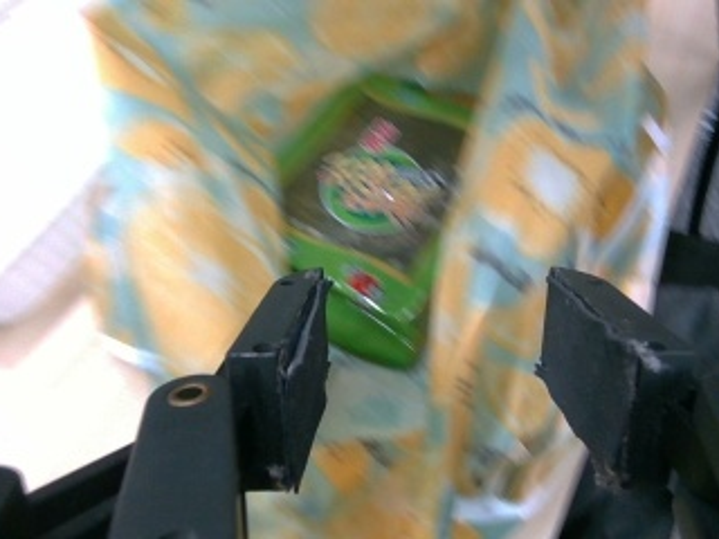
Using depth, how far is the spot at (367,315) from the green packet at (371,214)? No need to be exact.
2 inches
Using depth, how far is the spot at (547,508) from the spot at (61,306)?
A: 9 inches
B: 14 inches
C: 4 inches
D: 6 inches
A
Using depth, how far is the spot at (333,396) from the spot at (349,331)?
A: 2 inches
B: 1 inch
B
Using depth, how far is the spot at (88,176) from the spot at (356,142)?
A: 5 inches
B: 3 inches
A
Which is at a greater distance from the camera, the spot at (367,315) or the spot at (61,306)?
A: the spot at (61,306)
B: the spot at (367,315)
A
